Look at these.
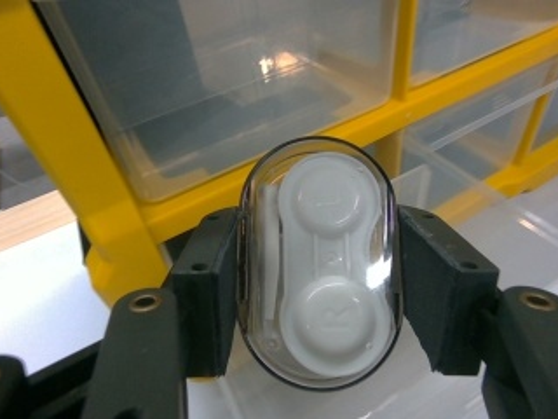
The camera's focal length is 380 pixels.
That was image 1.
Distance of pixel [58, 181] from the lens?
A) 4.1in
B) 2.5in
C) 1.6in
A
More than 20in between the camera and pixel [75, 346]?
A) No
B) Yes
A
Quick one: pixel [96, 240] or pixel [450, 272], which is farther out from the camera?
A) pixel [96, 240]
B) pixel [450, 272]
A
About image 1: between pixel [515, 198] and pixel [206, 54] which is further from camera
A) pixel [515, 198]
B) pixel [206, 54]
A
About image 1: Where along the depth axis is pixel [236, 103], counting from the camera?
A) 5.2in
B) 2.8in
A
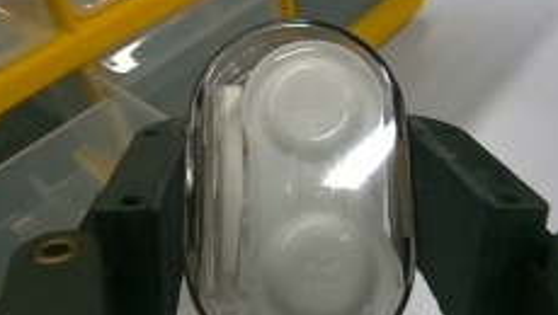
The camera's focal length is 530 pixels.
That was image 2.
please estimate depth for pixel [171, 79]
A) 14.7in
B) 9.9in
B
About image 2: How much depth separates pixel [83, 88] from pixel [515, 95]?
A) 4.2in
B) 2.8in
A
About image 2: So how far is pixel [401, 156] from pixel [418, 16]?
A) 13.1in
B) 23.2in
A
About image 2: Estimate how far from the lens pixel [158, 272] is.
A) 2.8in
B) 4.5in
A
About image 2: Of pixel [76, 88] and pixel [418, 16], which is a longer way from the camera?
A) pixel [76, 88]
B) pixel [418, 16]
B
